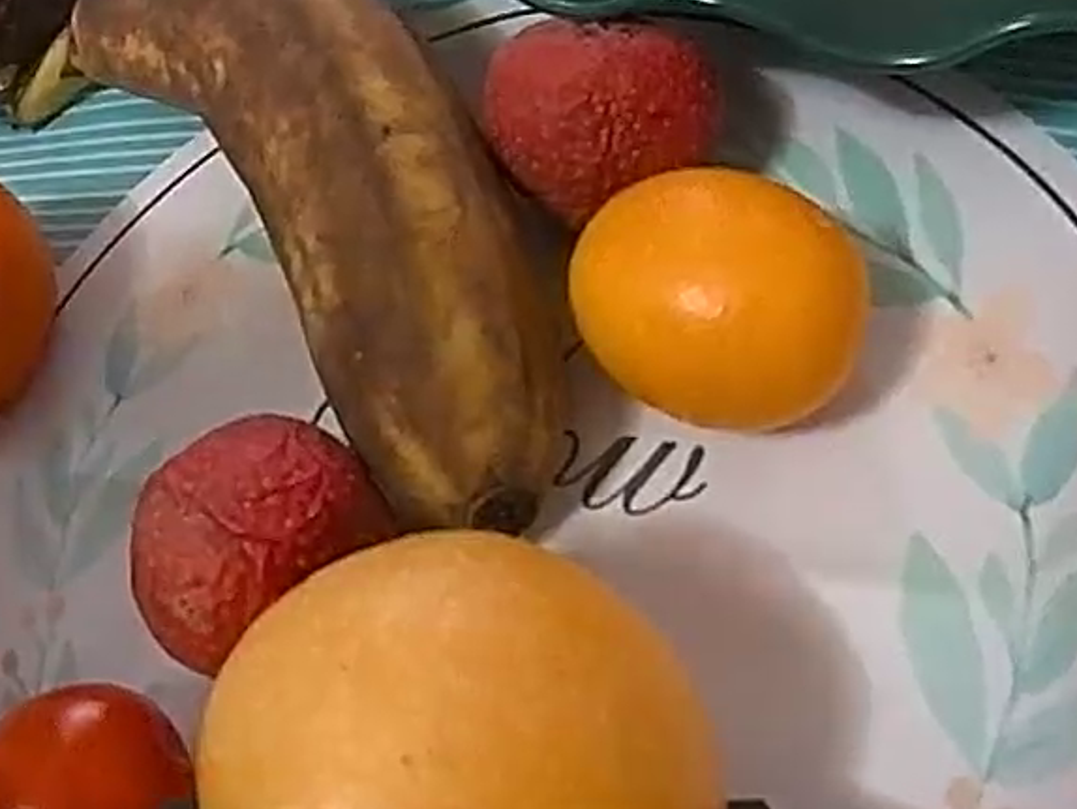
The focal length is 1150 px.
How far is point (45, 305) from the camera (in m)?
0.184
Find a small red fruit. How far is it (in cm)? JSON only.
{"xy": [590, 113], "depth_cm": 13.9}
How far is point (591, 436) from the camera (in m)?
0.152
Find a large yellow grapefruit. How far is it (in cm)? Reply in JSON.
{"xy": [455, 757], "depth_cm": 9.2}
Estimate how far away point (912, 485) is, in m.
0.135
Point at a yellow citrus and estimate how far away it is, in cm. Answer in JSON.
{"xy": [715, 290], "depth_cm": 12.4}
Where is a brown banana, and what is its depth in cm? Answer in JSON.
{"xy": [246, 29], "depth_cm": 15.7}
